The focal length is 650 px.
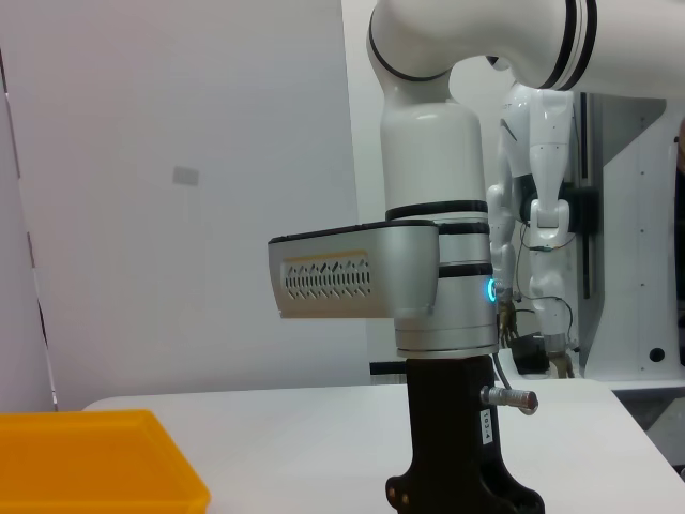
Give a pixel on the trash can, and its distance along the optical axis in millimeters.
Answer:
[97, 465], 431 millimeters

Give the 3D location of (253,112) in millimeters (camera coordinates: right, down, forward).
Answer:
(-96, -172, 765)

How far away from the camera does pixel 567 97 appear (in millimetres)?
1788

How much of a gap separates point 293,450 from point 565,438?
9.91 inches

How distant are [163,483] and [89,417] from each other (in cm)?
6.6

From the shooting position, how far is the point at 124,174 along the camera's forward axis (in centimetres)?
78.7

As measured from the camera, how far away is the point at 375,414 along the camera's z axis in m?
0.69

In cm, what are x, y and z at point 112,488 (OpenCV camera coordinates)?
(-14.6, 15.1, 43.2)

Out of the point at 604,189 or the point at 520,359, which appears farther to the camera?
the point at 520,359

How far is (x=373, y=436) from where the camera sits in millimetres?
638

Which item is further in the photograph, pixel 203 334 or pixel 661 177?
pixel 661 177

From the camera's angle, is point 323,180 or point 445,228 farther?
point 323,180

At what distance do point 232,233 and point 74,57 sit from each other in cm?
27.2

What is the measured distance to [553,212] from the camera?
1.82 metres

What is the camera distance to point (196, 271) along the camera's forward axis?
2.642ft

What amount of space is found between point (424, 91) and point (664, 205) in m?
1.74

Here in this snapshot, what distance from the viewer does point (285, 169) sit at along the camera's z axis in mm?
776

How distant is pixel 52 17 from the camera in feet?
2.48
